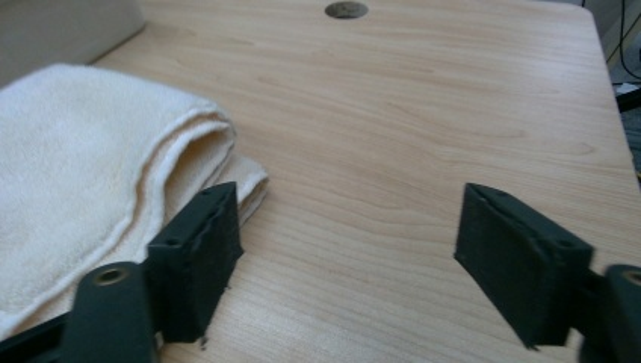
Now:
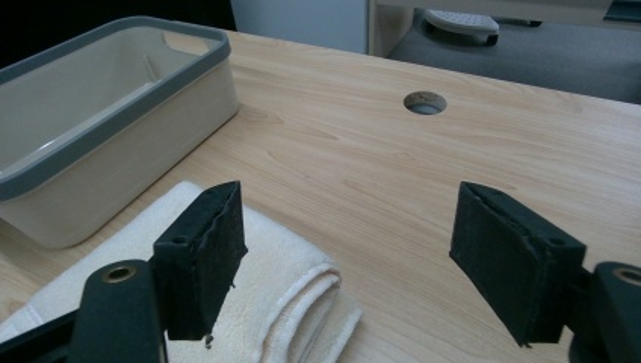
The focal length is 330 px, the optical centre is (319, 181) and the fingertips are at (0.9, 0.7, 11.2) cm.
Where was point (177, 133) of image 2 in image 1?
[63, 37]
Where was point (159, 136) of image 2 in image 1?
[36, 35]
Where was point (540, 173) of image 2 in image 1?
[458, 57]
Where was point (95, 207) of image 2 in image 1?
out of view
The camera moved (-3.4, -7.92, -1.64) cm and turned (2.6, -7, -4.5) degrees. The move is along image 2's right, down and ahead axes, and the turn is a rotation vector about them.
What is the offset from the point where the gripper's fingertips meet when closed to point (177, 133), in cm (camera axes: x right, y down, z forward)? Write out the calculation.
Same point in image 1: (63, 37)
Lens distortion: small
With the camera's turn undone = (63, 37) rotated by (-2.6, 7, 4.5) degrees = (136, 49)
Parallax in y = 49 - 133 = -84 px
Pixels from centre = 49 - 181 = -132 px
Depth = (focal length × move down - pixels from centre × move ahead) / parallax = (330 × (-7.92) - (-132) × (-1.64)) / (-84) = (-2613.6 - 216.48) / (-84) = -2830.08 / (-84) = 33.7 cm
Right of the camera = (x - centre x) × depth / focal length = (177 - 319) × 33.7 / 330 = -14.5 cm
Down from the camera = (y - centre y) × depth / focal length = (133 - 181) × 33.7 / 330 = -4.9 cm
From the fingertips = (right, down, depth) - fingertips = (-14.5, -4.9, 33.7) - (0.9, 0.7, 11.2) = (-15.4, -5.6, 22.5) cm
Between the fingers? no
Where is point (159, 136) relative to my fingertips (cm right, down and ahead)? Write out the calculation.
Same point in image 1: (36, 35)
Lens distortion: small
With the camera's turn undone = (36, 35) rotated by (-2.6, 7, 4.5) degrees = (114, 46)
Parallax in y = 46 - 136 = -90 px
Pixels from centre = 46 - 181 = -135 px
Depth = (focal length × move down - pixels from centre × move ahead) / parallax = (330 × (-7.92) - (-135) × (-1.64)) / (-90) = (-2613.6 - 221.4) / (-90) = -2835 / (-90) = 31.5 cm
Right of the camera ≈ -15.4 cm
Down from the camera ≈ -4.2 cm
From the fingertips = (right, down, depth) - fingertips = (-15.4, -4.2, 31.5) - (0.9, 0.7, 11.2) = (-16.3, -4.9, 20.3) cm
Between the fingers? no
